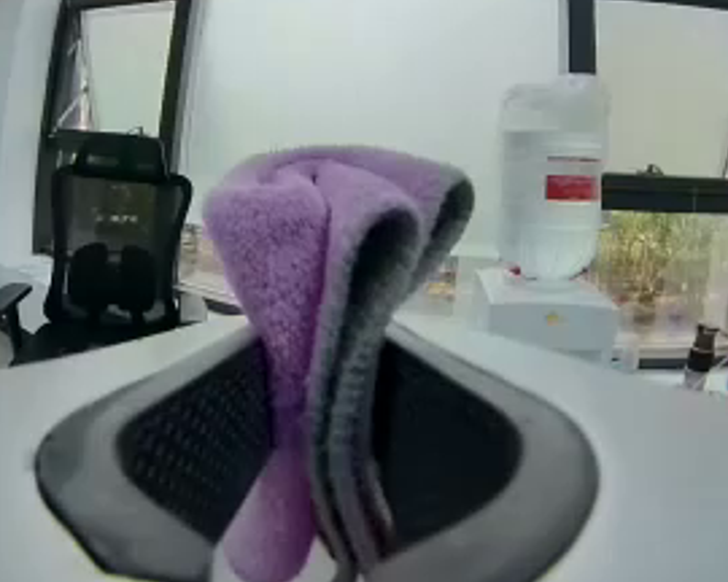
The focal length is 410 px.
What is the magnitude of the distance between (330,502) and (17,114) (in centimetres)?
243.9

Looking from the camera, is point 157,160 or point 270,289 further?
point 157,160

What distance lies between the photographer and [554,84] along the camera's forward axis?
0.753 m

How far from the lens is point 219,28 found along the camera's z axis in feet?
4.821

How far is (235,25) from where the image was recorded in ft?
4.756

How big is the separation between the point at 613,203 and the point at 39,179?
273.9cm

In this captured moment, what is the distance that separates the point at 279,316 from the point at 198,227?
6.156ft

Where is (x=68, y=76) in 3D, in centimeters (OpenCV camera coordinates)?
(-165.1, -105.4, 168.3)

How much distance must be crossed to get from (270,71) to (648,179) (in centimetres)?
154.3

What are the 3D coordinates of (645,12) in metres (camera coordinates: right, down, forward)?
(1.108, -0.920, 1.129)

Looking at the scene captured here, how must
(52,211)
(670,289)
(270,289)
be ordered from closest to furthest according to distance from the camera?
(270,289) < (52,211) < (670,289)

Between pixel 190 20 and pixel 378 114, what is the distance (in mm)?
985

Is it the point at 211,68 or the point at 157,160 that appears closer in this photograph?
the point at 157,160

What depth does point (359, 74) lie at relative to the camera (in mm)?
1416

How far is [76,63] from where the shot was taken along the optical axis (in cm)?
166.5

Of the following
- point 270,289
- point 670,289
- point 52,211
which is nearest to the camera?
point 270,289

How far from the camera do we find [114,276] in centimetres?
132.5

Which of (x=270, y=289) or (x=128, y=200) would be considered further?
(x=128, y=200)

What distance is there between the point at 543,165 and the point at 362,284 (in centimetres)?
85.3

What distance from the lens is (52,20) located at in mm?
1480

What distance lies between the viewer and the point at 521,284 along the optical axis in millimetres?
956

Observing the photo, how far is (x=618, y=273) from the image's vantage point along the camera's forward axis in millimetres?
1479

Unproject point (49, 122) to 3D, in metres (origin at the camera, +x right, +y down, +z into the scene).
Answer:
(-1.725, -0.781, 1.714)
